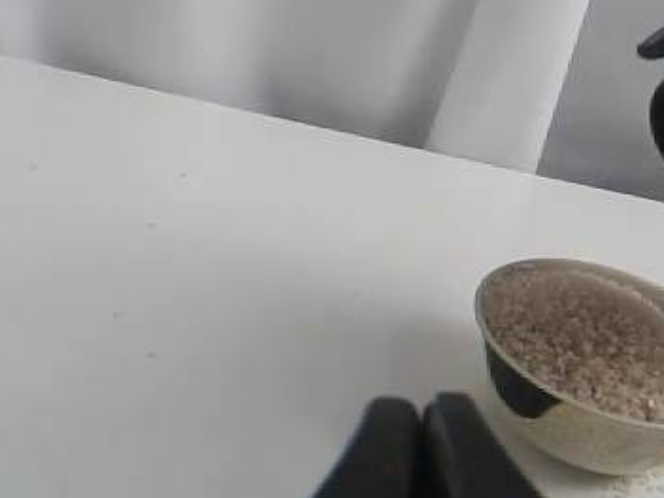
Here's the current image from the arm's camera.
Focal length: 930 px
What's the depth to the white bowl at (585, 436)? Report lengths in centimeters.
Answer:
Maybe 36.6 cm.
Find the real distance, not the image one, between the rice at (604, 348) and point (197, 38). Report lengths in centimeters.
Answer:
40.8 cm
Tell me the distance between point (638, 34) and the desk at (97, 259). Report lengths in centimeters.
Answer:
Looks like 42.0 cm.
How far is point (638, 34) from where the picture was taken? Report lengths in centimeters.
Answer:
Looks like 66.7 cm.
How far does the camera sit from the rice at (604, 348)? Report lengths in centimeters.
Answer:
Estimated at 42.3 cm.
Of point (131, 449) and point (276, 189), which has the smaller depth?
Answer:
That's point (131, 449).
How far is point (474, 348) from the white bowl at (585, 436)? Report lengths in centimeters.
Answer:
Approximately 11.5 cm.
